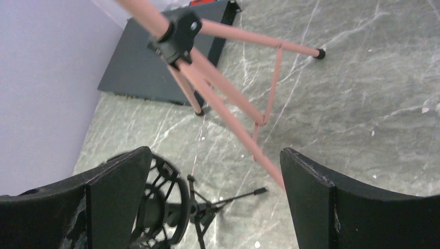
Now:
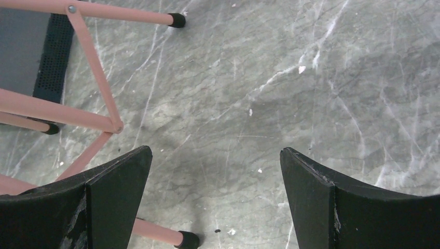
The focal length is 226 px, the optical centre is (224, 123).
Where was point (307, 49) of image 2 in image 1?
[433, 95]
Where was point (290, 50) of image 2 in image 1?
[417, 93]
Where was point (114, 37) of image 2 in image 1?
[259, 55]
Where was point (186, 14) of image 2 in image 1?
[325, 49]
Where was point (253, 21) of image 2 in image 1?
[386, 66]
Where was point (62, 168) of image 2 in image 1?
[203, 142]
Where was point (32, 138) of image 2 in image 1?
[180, 115]
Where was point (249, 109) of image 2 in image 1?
[372, 130]
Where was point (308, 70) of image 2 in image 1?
[431, 112]
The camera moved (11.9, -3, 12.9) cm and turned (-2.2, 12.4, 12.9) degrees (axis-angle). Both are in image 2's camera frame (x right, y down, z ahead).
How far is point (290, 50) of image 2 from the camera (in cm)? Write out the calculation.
Match in image 1: (417, 93)
Lens distortion: small
With the camera's turn undone = (417, 93) rotated by (2.2, -12.4, -12.9) degrees = (336, 57)
Disparity in x = 336 - 290 = 46 px
Pixels from centre = 336 - 224 = 112 px
Depth = (focal length · move right - pixels from centre · move ahead) / disparity = (226 · 11.9 - 112 · 12.9) / 46 = (2689.4 - 1444.8) / 46 = 1244.6 / 46 = 27.1 cm
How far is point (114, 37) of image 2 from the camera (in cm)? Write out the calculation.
Match in image 1: (259, 55)
Lens distortion: small
With the camera's turn undone = (259, 55) rotated by (2.2, -12.4, -12.9) degrees = (193, 45)
Disparity in x = 193 - 114 = 79 px
Pixels from centre = 193 - 224 = -31 px
Depth = (focal length · move right - pixels from centre · move ahead) / disparity = (226 · 11.9 - (-31) · 12.9) / 79 = (2689.4 - (-399.9)) / 79 = 3089.3 / 79 = 39.1 cm
